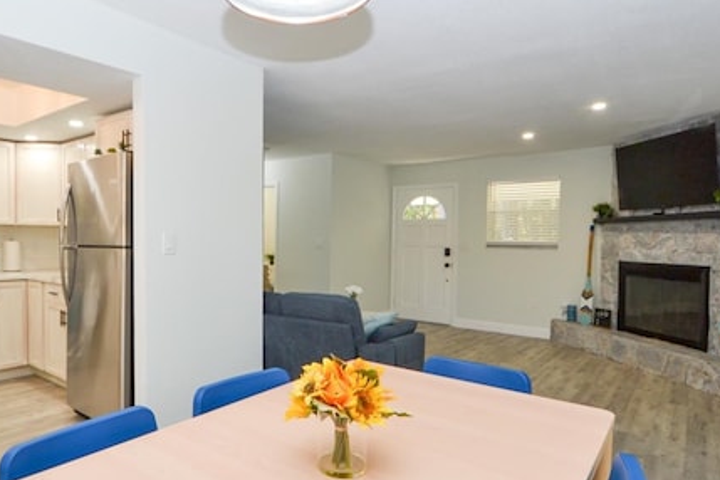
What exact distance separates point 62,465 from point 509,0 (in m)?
2.55

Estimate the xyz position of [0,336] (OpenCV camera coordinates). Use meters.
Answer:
(-3.06, 0.82, 3.87)

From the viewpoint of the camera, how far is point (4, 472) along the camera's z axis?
3.56 feet

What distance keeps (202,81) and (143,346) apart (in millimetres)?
1555

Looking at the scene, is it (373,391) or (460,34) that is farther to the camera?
(460,34)

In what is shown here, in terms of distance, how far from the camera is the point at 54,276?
401 cm

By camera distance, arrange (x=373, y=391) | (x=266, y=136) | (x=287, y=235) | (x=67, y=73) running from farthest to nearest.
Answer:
(x=287, y=235)
(x=266, y=136)
(x=67, y=73)
(x=373, y=391)

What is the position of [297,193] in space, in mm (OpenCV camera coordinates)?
(-894, -646, 6868)

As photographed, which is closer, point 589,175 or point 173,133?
point 173,133

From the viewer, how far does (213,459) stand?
3.88ft

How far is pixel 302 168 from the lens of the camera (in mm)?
6824

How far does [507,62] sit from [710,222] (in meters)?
3.01

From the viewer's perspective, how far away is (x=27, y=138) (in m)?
4.15

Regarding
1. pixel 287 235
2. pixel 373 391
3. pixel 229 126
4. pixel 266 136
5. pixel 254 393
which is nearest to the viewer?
pixel 373 391

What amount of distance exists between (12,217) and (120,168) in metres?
2.27

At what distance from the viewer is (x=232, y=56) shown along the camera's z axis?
2.97 meters

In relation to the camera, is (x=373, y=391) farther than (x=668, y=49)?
No

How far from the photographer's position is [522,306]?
6860 millimetres

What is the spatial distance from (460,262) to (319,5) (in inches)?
246

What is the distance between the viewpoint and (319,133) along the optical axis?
17.4 ft

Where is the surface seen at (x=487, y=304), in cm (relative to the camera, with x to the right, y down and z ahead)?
(172, 89, 714)

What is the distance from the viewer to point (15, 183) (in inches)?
166

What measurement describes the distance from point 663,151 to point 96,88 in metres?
5.15
